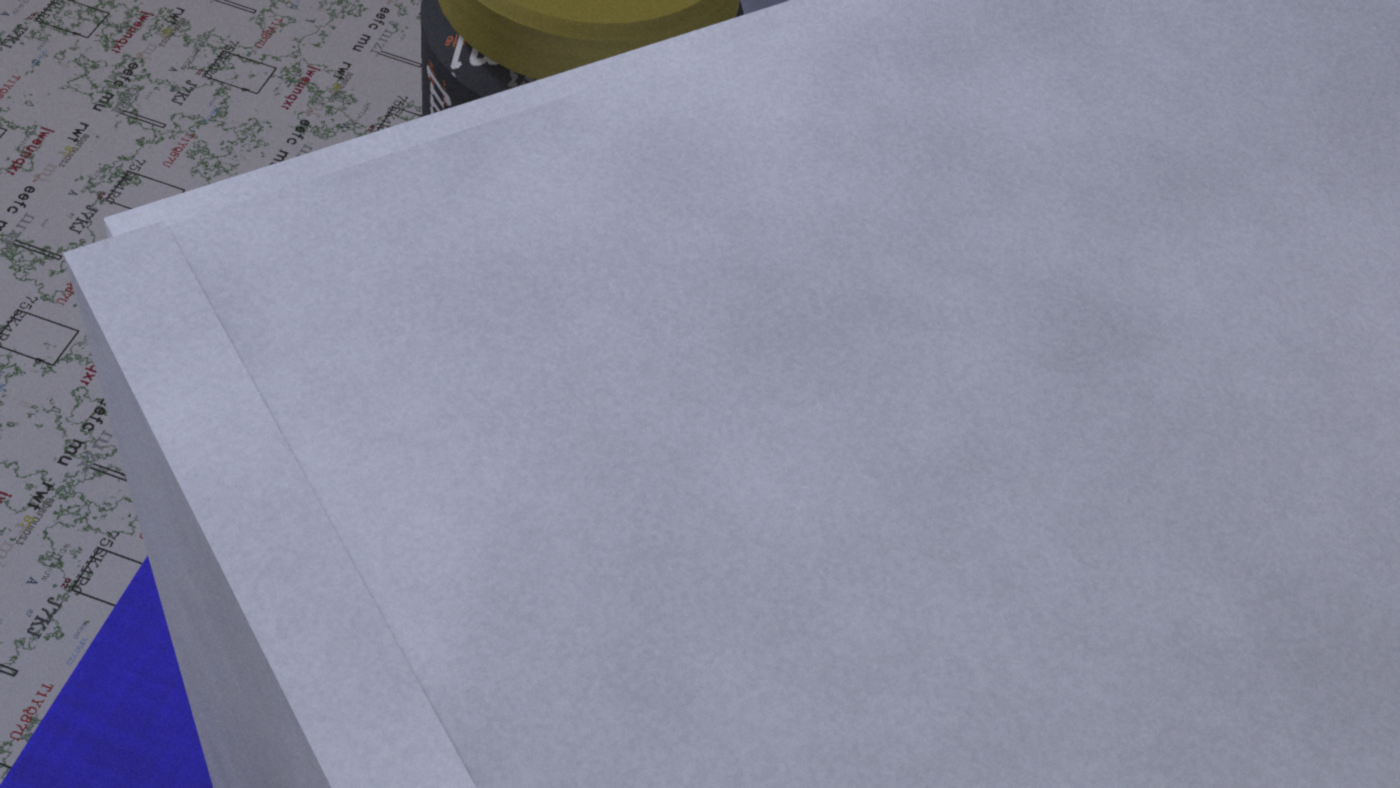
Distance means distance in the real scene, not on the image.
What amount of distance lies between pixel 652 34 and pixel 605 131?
0.083 m

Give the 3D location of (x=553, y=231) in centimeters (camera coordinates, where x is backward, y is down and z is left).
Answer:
(-18.8, -1.9, 1.7)

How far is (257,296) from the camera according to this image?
0.177m

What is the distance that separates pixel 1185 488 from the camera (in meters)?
0.177

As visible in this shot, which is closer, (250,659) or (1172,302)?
(250,659)

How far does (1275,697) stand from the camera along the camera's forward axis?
16.3cm

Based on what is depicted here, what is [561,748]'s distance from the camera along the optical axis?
0.493 ft

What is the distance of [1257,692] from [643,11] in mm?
162

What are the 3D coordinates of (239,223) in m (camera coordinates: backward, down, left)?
(-0.183, -0.019, 0.052)

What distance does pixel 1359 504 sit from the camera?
179mm

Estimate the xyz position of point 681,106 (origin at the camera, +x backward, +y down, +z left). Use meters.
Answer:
(-0.203, -0.036, 0.002)

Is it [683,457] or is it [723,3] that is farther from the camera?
[723,3]

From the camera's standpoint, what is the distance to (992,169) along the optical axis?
0.203m

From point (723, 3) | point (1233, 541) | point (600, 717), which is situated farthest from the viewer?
point (723, 3)

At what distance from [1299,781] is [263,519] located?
10.4cm

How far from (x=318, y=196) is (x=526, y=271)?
26 millimetres

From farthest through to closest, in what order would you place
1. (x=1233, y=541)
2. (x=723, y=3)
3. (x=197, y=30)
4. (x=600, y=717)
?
(x=197, y=30) > (x=723, y=3) > (x=1233, y=541) > (x=600, y=717)

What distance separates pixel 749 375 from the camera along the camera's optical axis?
17.9cm

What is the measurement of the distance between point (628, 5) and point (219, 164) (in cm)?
133.0

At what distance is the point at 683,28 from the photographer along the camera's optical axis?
279mm

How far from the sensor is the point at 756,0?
1.240ft

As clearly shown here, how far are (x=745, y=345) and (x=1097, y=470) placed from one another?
1.60 inches
